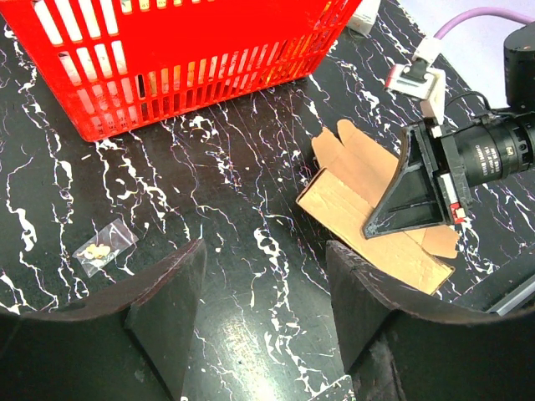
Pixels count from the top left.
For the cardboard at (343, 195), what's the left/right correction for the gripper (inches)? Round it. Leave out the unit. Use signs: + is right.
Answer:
3
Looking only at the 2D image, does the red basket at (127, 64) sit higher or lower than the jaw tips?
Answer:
higher
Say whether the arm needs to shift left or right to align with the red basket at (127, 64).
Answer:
left
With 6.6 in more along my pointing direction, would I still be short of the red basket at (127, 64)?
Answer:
yep
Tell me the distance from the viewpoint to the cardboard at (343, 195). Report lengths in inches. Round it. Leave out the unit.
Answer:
14
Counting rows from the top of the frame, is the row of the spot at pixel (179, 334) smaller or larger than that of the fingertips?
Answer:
larger
